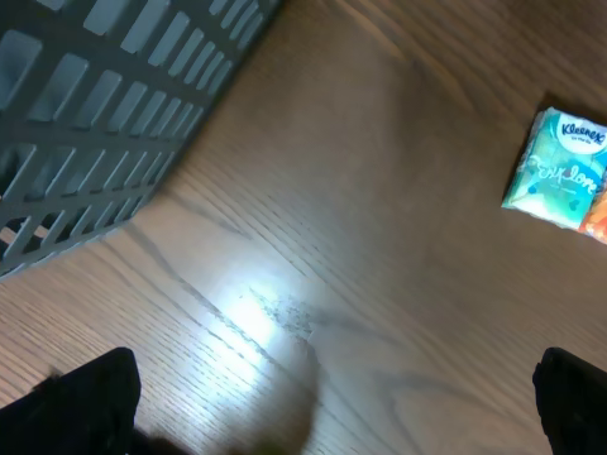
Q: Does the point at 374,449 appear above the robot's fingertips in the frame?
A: No
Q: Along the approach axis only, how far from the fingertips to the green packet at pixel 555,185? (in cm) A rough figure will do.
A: Approx. 20 centimetres
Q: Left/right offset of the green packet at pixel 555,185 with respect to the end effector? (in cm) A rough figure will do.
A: 15 centimetres to the right
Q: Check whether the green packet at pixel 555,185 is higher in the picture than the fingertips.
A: Yes
